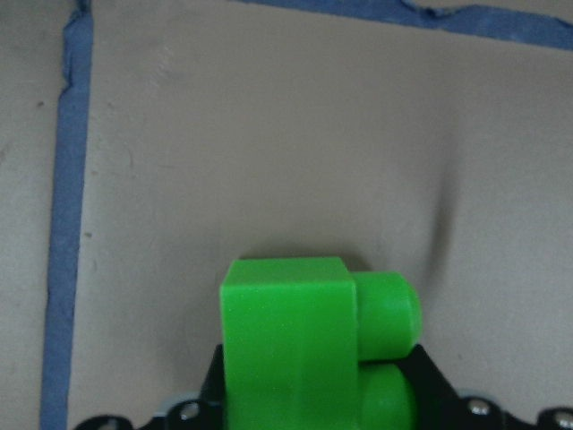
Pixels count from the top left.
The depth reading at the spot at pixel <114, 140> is 6 inches.
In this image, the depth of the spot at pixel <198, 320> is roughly 6 inches.
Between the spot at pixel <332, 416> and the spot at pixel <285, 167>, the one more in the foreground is the spot at pixel <332, 416>.
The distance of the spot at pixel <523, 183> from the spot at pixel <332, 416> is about 4 inches.
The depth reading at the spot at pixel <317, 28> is 5 inches.
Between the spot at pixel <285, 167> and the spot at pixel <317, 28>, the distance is 2 inches.
